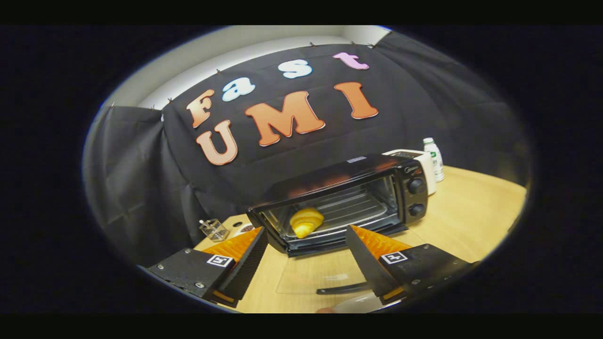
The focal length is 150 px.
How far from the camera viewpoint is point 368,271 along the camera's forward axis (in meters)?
0.079

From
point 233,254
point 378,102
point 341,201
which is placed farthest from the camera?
point 378,102

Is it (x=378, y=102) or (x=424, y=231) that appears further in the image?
(x=378, y=102)

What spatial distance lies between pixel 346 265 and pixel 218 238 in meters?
0.549

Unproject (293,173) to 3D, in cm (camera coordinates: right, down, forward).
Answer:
(-6.6, -1.9, 90.1)

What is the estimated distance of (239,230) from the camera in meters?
0.610

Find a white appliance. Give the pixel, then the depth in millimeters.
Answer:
[424,161], 307 millimeters

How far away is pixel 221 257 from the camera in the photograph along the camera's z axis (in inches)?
2.82

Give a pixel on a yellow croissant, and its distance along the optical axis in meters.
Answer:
[306,222], 0.299 meters

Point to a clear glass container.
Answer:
[213,229]

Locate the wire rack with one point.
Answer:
[348,209]

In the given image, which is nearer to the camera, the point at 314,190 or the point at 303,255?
the point at 314,190

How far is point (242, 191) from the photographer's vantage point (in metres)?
0.976

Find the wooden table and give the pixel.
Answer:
(471, 221)

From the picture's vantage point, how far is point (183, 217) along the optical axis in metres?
0.890

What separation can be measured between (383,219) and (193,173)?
1244 mm

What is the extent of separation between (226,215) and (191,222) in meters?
0.323

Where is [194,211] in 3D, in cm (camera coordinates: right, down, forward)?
(-88.4, 32.5, 97.4)

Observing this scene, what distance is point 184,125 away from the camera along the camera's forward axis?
86.1 cm

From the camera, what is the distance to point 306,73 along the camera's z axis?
0.711m

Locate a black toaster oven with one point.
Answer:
[372,181]

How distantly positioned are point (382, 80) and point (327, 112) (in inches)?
17.54

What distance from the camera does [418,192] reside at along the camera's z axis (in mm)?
211
